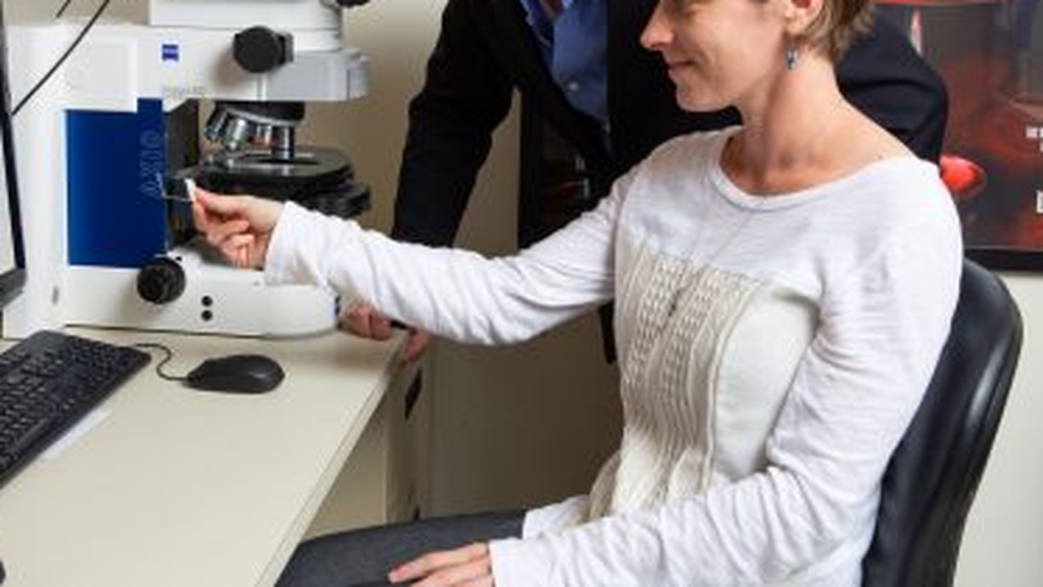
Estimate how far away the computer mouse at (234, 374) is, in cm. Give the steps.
Edge pixels: (185, 375), (285, 375)
Physical size ≈ 11.5 cm
Size in pixels = 285 - 185 = 100 px
Focal length ≈ 1270 px
Depth = focal length × physical size / size in pixels = 1270 × 11.5 / 100 = 146.1 cm
